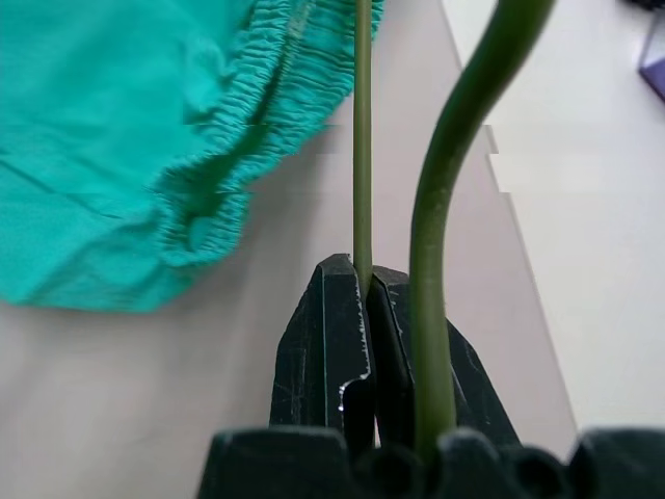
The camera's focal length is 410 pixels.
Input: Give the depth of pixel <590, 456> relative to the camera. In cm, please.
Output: Estimated at 4.5 cm.
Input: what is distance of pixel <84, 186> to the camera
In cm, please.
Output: The depth is 15.5 cm.
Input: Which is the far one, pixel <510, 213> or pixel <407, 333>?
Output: Pixel <510, 213>, by depth.
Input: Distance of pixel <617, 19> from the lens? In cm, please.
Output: The camera is 37.3 cm from pixel <617, 19>.
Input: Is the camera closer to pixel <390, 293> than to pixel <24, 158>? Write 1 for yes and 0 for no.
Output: 1
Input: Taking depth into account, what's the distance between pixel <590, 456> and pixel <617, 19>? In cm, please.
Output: Best guess: 46.5 cm.
